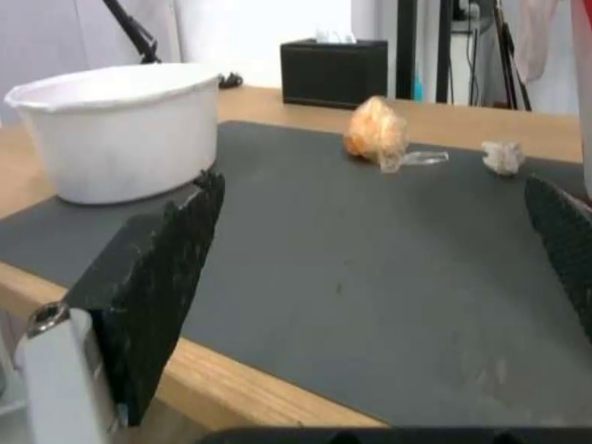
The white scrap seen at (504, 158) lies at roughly 45 cm from the camera.
